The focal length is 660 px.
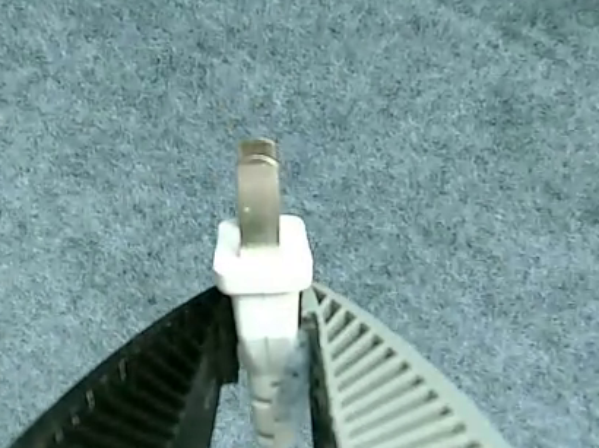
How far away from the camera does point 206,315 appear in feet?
0.375

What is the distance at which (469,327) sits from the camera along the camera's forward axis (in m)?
0.211

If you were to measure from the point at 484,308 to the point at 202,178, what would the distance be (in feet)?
0.322

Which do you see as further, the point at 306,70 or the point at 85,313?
the point at 85,313

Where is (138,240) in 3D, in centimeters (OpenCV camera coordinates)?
(-5.4, 0.5, 21.8)

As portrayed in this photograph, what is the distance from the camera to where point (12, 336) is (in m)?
0.230

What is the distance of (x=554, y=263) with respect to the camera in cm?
20.4

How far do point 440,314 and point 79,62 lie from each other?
14.0 cm

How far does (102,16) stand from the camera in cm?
20.3

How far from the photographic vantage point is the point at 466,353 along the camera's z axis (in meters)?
0.213

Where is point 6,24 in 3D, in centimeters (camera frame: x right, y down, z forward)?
(-9.3, -6.4, 20.7)

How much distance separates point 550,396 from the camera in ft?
0.699

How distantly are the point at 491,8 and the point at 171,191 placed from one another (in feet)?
0.369

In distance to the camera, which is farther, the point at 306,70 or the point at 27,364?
the point at 27,364

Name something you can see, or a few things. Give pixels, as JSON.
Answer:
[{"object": "held plug", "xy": [260, 259]}]

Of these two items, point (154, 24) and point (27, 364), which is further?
point (27, 364)

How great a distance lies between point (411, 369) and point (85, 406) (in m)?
0.048

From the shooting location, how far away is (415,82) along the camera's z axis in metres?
0.197
